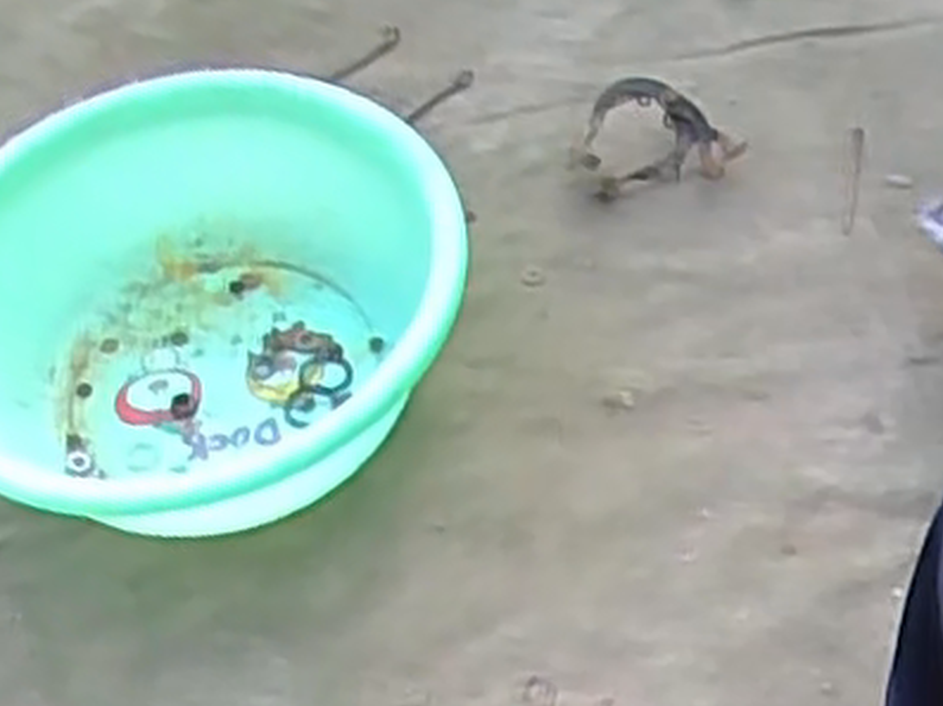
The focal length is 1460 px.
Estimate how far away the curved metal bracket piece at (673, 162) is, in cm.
106.6
